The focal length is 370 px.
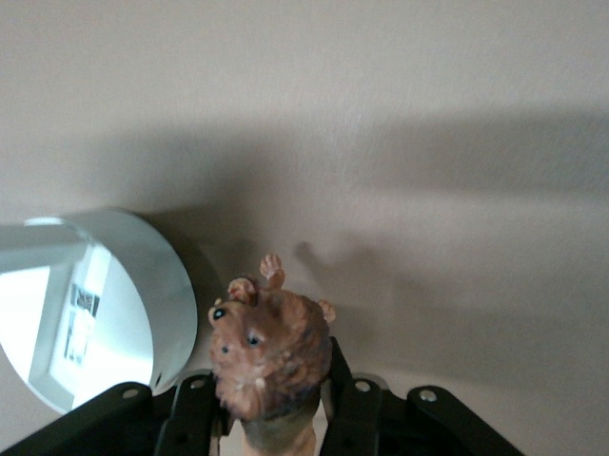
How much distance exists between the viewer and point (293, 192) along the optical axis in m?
0.179

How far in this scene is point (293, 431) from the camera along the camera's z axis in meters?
0.120

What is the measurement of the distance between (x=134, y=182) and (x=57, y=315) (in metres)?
0.088

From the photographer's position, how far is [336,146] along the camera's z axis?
16.8cm

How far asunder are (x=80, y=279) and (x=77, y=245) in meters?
0.041

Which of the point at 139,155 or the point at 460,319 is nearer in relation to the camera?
the point at 460,319

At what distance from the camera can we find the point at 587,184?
0.141m

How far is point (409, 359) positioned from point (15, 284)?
217 mm

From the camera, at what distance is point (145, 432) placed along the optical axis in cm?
10.5

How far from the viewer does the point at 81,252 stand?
0.174 metres

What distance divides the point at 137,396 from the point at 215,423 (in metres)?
0.024

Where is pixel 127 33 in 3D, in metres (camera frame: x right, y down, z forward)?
(-0.095, -0.104, 0.192)

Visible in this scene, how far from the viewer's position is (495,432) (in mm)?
96

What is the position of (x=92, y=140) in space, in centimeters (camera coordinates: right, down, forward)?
(-12.5, -5.3, 21.2)

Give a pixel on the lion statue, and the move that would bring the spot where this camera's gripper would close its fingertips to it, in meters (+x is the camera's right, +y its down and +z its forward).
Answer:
(269, 355), offset (0.000, -0.028, -0.062)

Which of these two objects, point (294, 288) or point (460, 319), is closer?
point (460, 319)

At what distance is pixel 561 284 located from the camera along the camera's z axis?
150 millimetres

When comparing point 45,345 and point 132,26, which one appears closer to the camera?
point 132,26
